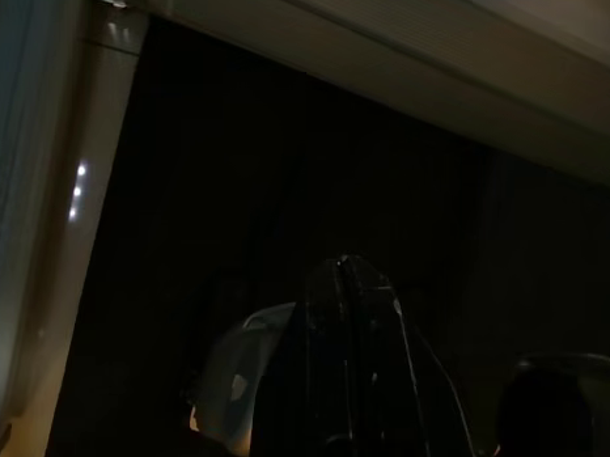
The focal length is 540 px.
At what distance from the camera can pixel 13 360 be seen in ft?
1.91

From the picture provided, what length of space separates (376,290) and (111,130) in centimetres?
60.7

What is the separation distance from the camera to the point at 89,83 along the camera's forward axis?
61.8 cm

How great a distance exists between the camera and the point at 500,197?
0.77m

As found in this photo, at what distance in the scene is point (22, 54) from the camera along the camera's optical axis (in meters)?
0.39

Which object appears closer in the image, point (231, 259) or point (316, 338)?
point (316, 338)

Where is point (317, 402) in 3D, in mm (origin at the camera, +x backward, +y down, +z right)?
(-72, 23, 2)

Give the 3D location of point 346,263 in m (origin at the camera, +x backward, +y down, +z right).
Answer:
(-0.099, 0.006, 0.008)

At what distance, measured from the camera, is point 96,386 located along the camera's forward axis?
65.3 cm

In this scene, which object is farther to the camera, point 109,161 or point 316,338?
point 109,161

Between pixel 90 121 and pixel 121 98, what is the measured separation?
0.04 meters

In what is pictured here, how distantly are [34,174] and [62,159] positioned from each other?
0.09m

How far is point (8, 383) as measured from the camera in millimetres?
578

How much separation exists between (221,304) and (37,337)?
21.5 centimetres

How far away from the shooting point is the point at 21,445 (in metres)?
0.63

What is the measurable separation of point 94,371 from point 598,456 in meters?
0.56

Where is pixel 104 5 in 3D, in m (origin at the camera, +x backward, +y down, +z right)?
(-0.601, -0.253, -0.228)

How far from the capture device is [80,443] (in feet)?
2.14

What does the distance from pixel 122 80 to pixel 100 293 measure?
25.6 cm

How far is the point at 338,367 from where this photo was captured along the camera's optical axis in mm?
76
